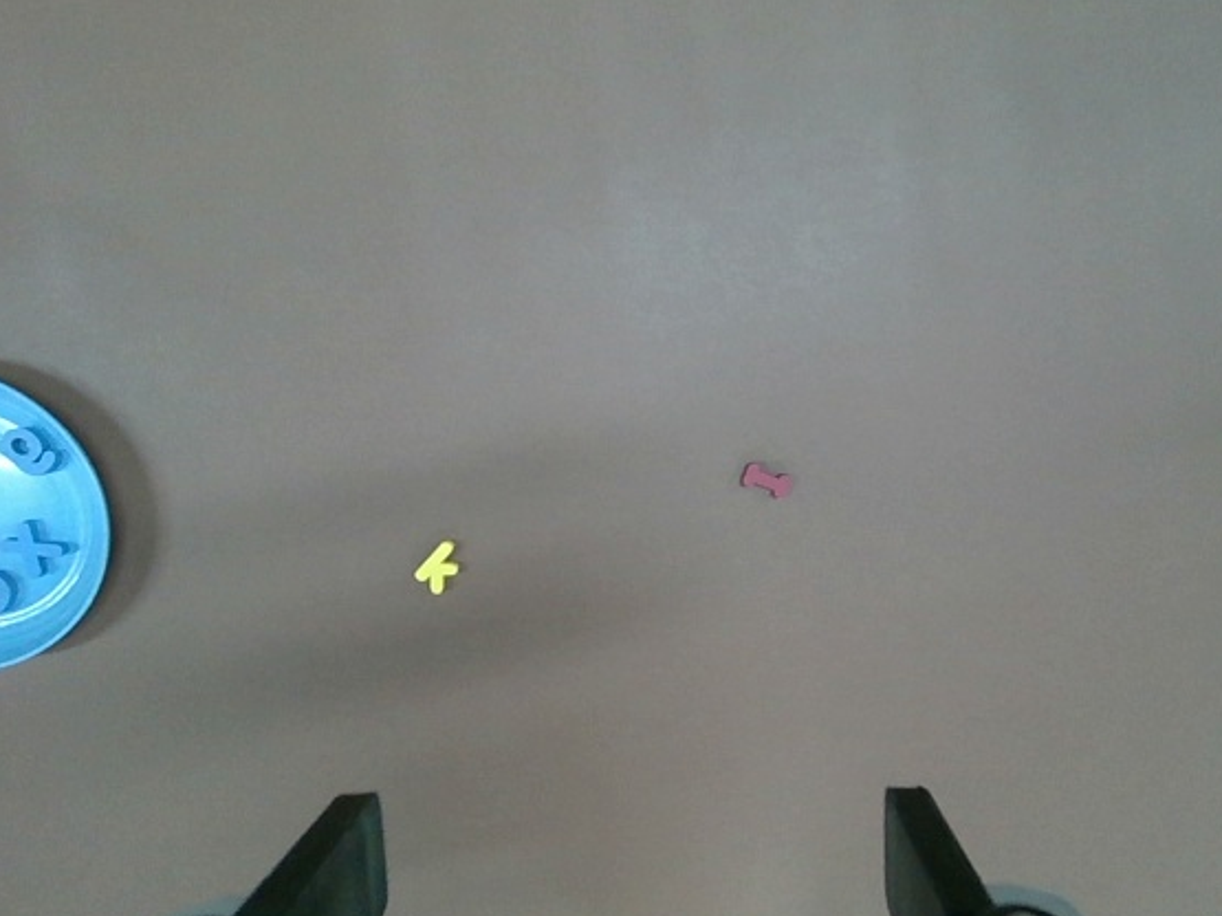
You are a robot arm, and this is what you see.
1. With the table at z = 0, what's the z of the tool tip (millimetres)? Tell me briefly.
The drop is 428 millimeters.
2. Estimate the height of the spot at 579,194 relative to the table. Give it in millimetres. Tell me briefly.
Its height is 0 millimeters.
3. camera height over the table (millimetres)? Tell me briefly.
It's 579 millimeters up.
